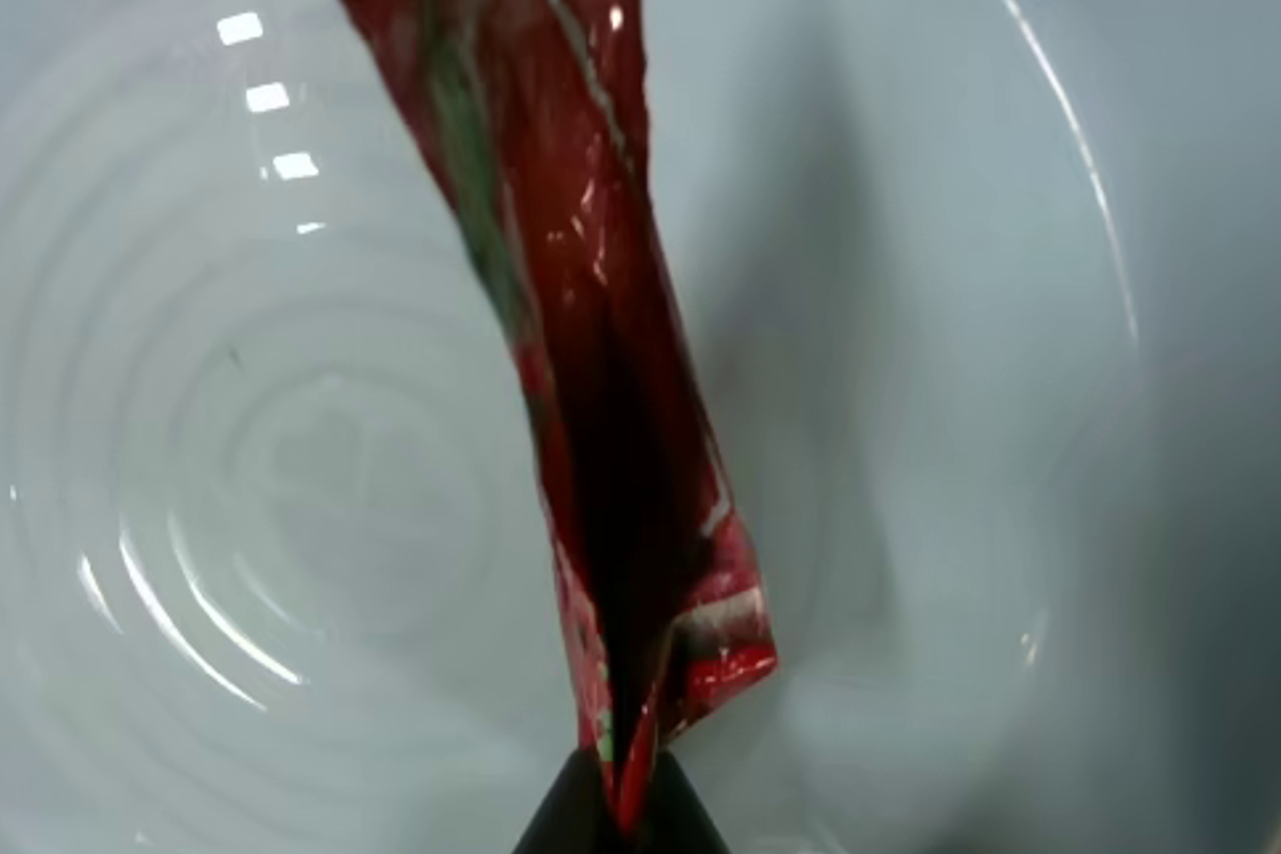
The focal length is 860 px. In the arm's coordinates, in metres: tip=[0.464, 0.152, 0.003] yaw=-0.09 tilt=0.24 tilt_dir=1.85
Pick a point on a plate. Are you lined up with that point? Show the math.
Plate: at (179, 722)
Where the gripper would land: (622, 762)
Error right in the image ~ -0.053 m
Error up in the image ~ 0.002 m
Image right, in the arm's axes = (cos(yaw), sin(yaw)) = (cos(-0.09), sin(-0.09)) = (0.996, -0.090)
Image up, in the arm's axes = (-sin(yaw), cos(yaw)) = (0.090, 0.996)
Move = error right * image right + error up * image up = -0.053 * (0.996, -0.090) + 0.002 * (0.090, 0.996) = (-0.053, 0.007) m
Goal = tip + move = (0.464, 0.152) + (-0.053, 0.007) = (0.411, 0.159) m
Length of the move = sqrt((-0.053)**2 + 0.007**2) = 0.053 m
Lined up (within 0.02 m)? 0.053 >= 0.02, so no
